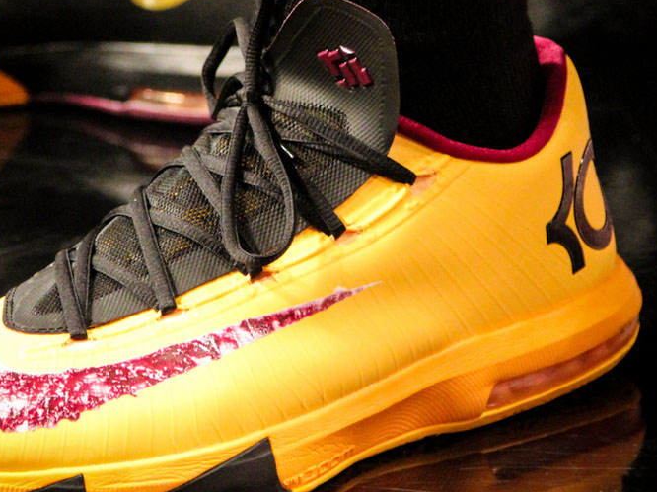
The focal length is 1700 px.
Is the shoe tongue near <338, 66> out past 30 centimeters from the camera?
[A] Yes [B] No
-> A
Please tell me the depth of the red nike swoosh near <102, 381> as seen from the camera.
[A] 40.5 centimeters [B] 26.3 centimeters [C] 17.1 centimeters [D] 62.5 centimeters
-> D
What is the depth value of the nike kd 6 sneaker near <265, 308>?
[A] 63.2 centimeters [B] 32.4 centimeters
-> A
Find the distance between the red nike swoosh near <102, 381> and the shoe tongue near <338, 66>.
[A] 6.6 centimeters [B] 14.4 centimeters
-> B
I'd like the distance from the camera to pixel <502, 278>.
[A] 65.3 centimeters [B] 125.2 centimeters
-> A
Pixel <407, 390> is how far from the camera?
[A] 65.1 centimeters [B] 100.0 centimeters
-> A
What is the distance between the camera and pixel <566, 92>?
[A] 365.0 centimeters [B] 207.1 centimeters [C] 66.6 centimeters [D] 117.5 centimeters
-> C
